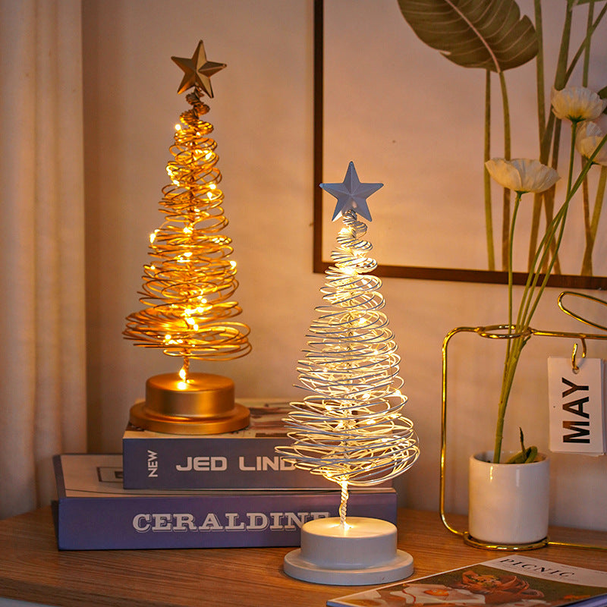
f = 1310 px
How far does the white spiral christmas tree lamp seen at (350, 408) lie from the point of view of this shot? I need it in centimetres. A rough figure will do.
Approximately 89 centimetres.

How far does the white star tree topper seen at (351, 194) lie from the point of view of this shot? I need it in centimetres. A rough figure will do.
Approximately 89 centimetres.

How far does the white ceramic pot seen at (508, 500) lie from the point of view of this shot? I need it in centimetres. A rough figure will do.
Approximately 95 centimetres.

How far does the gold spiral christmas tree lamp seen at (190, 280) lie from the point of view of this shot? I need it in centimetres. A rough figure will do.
Approximately 99 centimetres.

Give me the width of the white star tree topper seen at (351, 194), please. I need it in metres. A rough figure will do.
Approximately 0.04 metres.

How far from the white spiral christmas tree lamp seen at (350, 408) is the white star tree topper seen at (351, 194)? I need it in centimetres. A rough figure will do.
Approximately 15 centimetres.

